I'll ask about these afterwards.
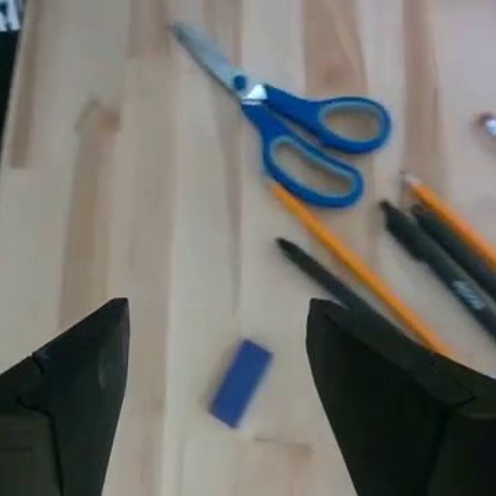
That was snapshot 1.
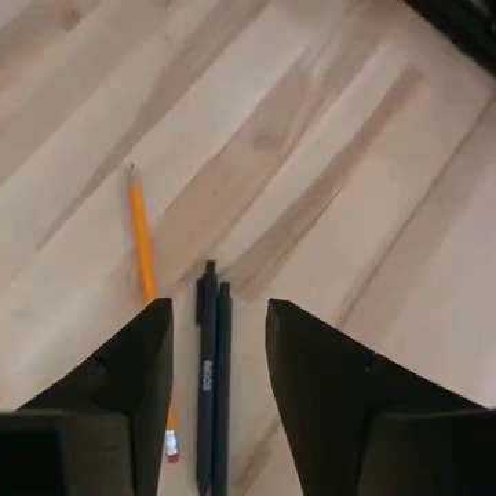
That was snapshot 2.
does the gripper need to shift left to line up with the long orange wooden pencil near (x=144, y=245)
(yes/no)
Yes
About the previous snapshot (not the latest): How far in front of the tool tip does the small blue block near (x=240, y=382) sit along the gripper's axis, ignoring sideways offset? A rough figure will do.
13 centimetres
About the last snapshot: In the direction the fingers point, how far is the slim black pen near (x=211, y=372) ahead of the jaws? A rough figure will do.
14 centimetres
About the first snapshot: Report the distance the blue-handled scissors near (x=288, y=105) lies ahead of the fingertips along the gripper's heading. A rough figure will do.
22 centimetres
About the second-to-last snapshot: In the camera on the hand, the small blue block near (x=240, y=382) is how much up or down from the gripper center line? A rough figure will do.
12 centimetres down
